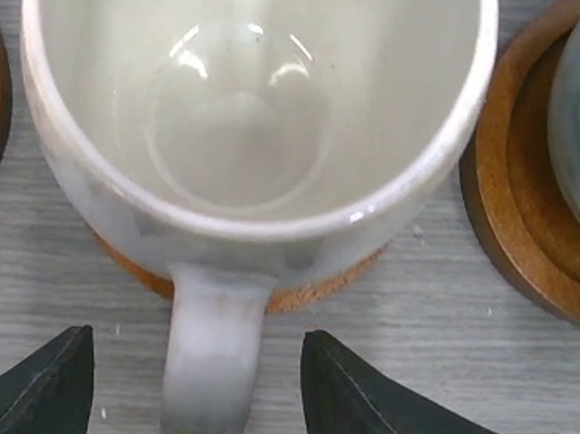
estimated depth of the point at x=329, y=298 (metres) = 0.196
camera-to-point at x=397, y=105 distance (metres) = 0.133
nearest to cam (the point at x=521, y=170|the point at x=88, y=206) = point at x=88, y=206
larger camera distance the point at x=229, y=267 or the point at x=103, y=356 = point at x=103, y=356
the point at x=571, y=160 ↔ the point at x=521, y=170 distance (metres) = 0.030
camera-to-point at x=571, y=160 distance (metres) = 0.166
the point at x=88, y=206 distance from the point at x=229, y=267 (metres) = 0.028
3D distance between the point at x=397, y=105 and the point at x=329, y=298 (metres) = 0.080
